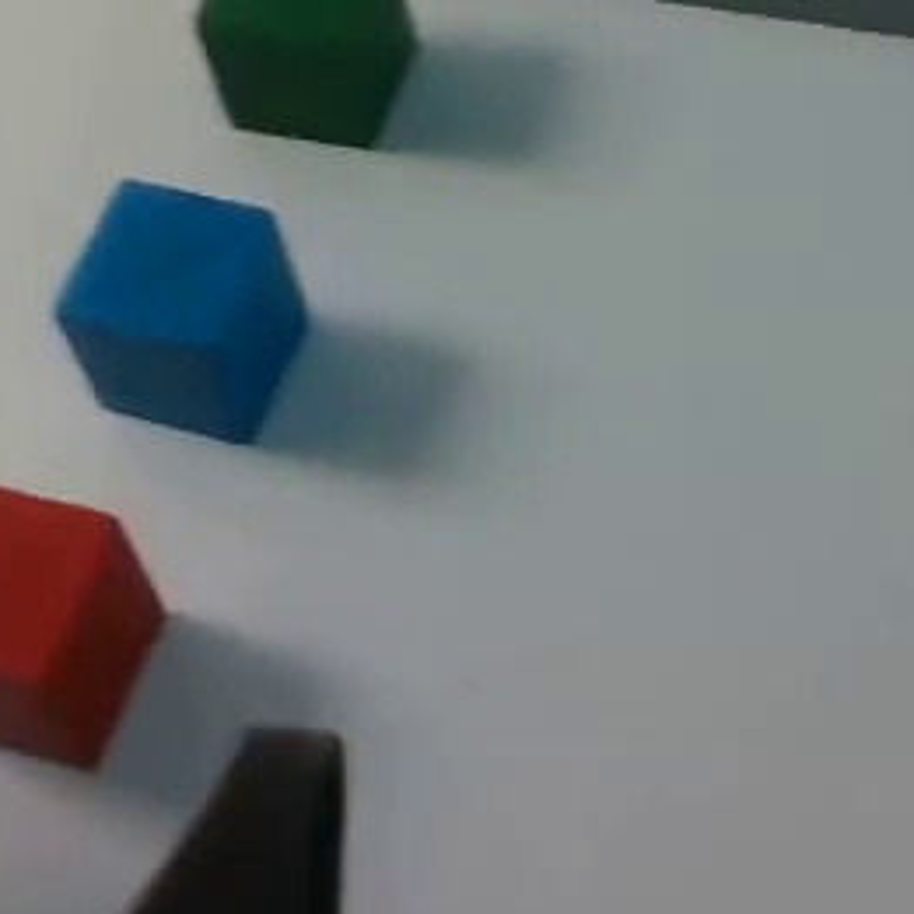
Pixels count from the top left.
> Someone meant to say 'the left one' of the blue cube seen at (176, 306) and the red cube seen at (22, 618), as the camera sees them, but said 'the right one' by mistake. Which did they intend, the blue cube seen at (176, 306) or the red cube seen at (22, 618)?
the red cube
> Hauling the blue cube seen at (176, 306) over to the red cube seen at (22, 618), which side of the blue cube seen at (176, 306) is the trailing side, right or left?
right
